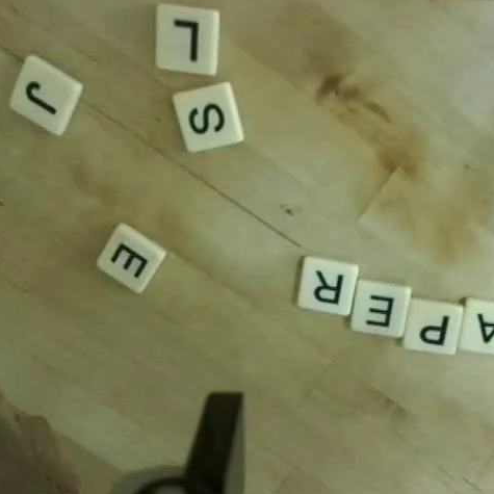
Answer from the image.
**Would a ruler show one of the tiles as wider than 30 millimetres? Write 1 for yes and 0 for no.**
0

**Estimate depth: the tiles. Answer in a sentence.**
From the viewpoint of this photo, the tiles are 265 millimetres away.

